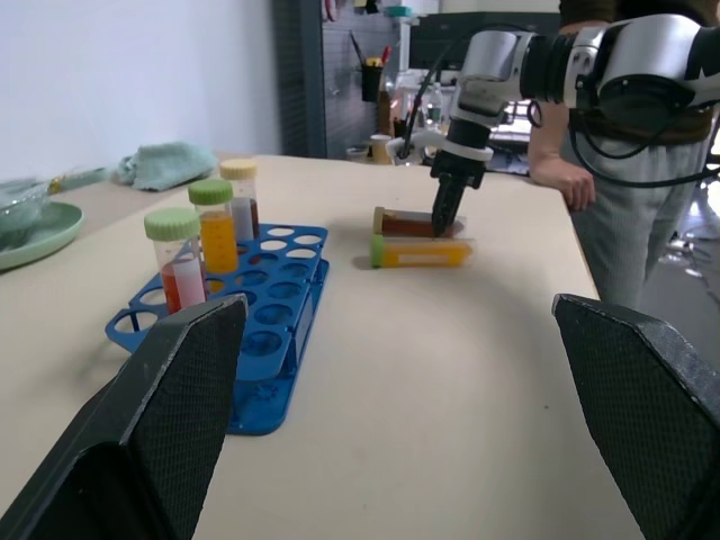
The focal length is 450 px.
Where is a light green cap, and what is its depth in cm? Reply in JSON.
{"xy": [171, 224], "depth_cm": 27.7}
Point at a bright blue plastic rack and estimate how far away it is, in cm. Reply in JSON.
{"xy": [281, 280], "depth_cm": 36.2}
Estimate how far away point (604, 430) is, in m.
0.08
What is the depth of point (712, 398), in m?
0.06
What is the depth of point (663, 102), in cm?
33.3
